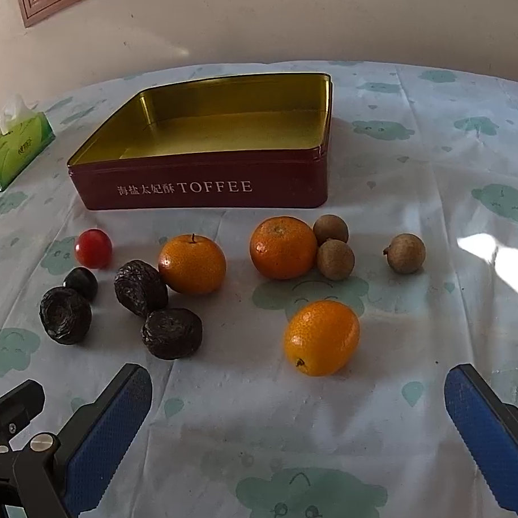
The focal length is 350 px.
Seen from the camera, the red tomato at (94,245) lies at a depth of 22.6 cm.
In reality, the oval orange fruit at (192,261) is 4.2 cm wide.
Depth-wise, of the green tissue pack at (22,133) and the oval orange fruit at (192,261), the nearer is the oval orange fruit.
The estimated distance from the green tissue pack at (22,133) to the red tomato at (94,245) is 34.0 cm.
